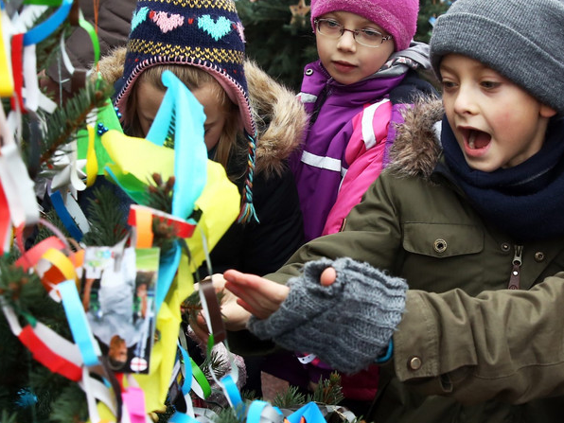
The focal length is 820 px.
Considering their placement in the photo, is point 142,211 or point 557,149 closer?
point 142,211

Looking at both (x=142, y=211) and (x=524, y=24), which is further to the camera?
(x=524, y=24)

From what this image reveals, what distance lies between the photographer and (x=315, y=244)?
6.67ft

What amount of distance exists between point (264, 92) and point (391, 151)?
84cm

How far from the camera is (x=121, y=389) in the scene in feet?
3.63

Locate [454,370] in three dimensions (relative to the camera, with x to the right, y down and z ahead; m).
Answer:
(0.33, 0.31, 1.58)

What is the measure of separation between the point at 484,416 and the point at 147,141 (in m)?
1.25

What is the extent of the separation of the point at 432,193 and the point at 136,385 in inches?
49.4

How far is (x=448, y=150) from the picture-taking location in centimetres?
222

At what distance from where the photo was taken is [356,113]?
3220 millimetres

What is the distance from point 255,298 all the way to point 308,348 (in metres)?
0.14

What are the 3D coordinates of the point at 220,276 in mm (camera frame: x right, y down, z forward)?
(-123, 130, 1639)

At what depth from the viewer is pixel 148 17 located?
262cm

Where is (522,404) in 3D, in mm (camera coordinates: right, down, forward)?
(639, 512, 2161)

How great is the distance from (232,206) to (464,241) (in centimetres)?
97

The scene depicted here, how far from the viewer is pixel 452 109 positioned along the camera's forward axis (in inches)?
86.7

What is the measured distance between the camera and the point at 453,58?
223cm

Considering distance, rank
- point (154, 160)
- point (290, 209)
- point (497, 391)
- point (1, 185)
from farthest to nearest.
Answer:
1. point (290, 209)
2. point (497, 391)
3. point (154, 160)
4. point (1, 185)

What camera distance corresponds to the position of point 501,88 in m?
2.17

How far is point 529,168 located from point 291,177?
1080 millimetres

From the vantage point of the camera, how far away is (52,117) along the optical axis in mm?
1228

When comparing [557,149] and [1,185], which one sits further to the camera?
[557,149]

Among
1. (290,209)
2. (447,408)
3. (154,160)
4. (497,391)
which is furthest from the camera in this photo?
(290,209)
